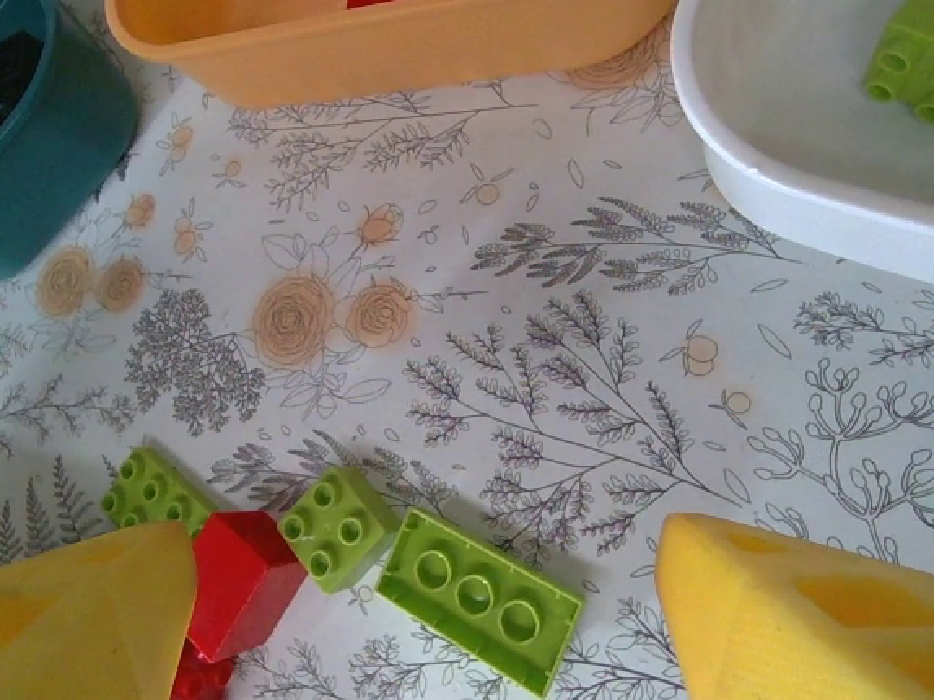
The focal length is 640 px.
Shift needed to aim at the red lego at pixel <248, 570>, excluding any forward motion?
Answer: 5.9 centimeters to the left and 10.1 centimeters down, then it's aligned.
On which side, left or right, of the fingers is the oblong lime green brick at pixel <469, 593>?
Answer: Right, I think.
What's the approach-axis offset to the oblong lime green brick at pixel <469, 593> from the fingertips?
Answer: 8.0 centimeters from the fingertips.
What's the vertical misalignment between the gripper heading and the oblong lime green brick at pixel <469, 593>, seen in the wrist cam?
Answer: Nudge it 10.1 centimeters down.
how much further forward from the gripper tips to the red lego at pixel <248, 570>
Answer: About 8.9 centimeters along the axis.
